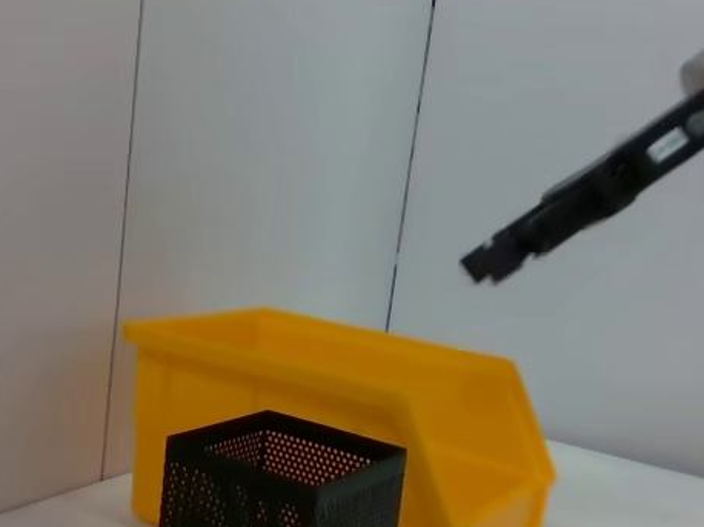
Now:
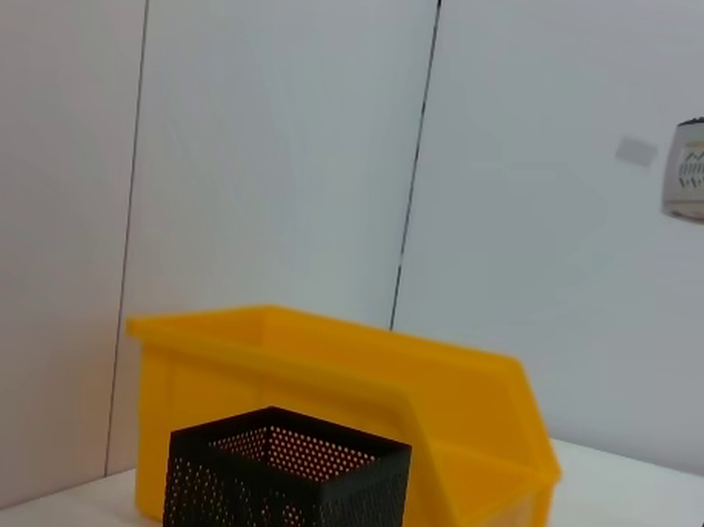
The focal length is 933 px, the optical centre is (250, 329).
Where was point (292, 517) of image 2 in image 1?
[288, 520]
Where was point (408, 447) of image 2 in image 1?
[403, 450]
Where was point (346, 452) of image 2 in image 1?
[342, 455]
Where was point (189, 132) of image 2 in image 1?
[184, 136]
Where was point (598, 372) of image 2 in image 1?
[593, 373]
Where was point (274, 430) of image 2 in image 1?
[270, 434]
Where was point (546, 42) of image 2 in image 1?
[539, 44]
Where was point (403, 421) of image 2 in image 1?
[399, 424]
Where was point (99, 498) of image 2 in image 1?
[95, 502]
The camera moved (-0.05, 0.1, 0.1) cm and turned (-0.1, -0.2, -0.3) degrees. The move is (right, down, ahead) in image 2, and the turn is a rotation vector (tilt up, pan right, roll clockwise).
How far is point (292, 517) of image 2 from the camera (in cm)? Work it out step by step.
Same point in image 1: (288, 520)
Lens distortion: small
Without the rotation = (288, 520) rotated by (0.1, 0.2, 0.3) degrees = (290, 519)
Shift in x = 290 - 292 = -2 px, too small to triangulate
Depth by eye ~ 32.9 cm
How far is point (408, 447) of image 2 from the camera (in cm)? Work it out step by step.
Same point in image 1: (403, 450)
Lens distortion: small
Without the rotation = (403, 450) rotated by (0.1, 0.2, 0.3) degrees = (406, 449)
Shift in x = 406 - 408 = -2 px, too small to triangulate
Depth by eye ~ 37.1 cm
